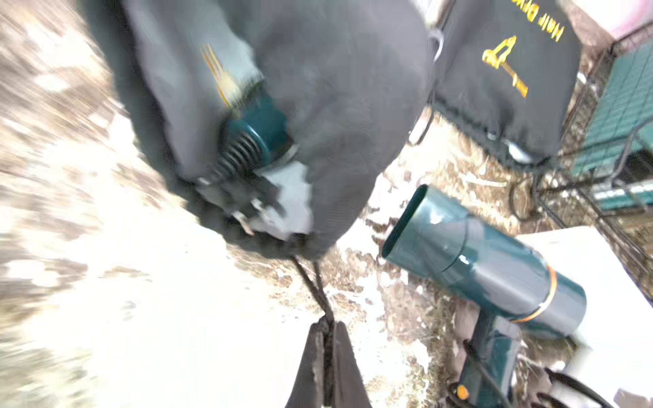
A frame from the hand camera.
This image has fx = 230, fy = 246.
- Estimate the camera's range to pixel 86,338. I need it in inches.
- ~6.2 inches.
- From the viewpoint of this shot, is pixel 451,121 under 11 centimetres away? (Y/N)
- N.
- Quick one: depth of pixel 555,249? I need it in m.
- ~0.212 metres.
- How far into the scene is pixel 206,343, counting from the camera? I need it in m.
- ~0.174 metres.
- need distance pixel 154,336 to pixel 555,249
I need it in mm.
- ~346 millimetres.
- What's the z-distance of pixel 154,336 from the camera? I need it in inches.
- ~6.6 inches.
